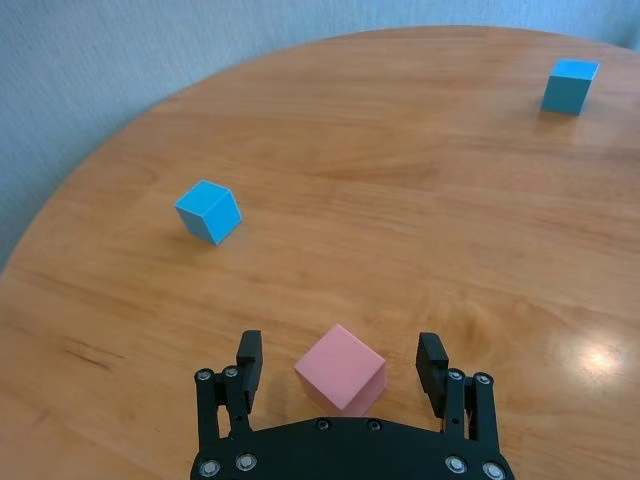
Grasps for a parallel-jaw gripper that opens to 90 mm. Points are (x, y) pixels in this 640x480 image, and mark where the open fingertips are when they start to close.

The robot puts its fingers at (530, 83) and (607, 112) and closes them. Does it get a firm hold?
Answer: Yes

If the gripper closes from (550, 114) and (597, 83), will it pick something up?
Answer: Yes

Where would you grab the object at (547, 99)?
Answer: [[532, 92], [602, 100]]

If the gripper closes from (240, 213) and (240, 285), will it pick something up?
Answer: No

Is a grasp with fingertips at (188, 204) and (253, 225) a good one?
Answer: Yes

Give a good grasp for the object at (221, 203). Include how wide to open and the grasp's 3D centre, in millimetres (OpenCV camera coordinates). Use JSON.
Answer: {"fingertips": [[171, 220], [244, 236]], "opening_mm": 68, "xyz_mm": [-81, -12, 290]}

